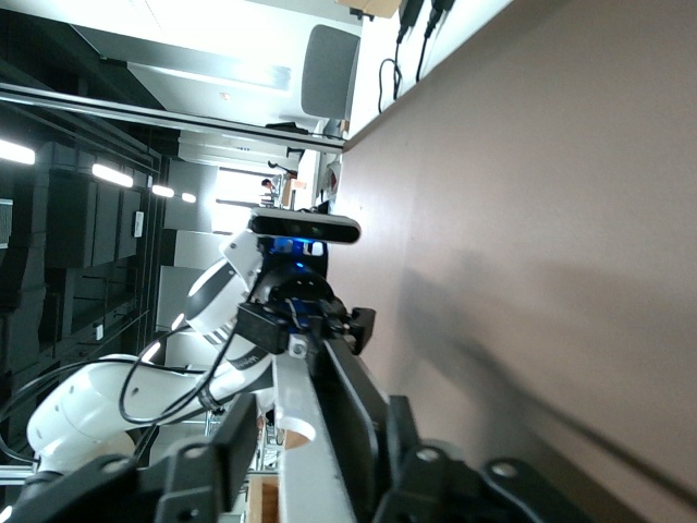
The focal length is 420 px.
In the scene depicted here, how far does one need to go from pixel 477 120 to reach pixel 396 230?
27.0 centimetres

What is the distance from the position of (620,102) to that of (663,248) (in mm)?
105

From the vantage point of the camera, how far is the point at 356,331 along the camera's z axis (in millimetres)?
314

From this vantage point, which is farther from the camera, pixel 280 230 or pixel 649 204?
pixel 280 230

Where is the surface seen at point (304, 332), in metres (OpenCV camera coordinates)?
(-0.030, 0.045, 0.273)

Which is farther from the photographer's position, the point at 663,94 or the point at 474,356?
the point at 474,356

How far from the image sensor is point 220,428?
13.1cm

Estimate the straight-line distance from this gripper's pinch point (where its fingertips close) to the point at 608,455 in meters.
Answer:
0.193

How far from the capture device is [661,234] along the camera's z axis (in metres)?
0.231

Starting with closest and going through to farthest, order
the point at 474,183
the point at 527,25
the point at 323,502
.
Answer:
the point at 323,502 < the point at 527,25 < the point at 474,183

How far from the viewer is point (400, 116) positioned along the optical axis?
759 mm

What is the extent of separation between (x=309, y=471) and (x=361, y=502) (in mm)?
30

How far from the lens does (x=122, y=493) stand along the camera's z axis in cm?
10.2

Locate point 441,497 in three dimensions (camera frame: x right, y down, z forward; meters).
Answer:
(0.021, 0.054, 0.096)

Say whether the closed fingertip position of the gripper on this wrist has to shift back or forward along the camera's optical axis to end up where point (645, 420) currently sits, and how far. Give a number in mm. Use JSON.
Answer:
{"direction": "forward", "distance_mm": 65}

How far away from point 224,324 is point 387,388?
314 millimetres

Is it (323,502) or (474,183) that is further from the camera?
(474,183)

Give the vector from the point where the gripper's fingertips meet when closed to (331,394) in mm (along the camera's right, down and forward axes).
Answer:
(1, 9, 56)

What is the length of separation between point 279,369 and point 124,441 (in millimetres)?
462

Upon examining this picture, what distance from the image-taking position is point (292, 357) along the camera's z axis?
272 mm

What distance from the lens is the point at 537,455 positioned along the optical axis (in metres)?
0.309

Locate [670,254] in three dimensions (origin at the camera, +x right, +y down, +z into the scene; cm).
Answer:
(17.2, -0.5, 22.5)

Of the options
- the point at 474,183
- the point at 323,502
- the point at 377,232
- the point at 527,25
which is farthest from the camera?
the point at 377,232

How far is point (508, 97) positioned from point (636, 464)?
32.3 cm

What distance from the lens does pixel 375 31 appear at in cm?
109.0

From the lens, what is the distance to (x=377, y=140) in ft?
2.975

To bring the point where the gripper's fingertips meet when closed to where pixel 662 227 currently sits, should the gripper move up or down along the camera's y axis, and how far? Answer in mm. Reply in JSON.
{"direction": "up", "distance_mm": 80}
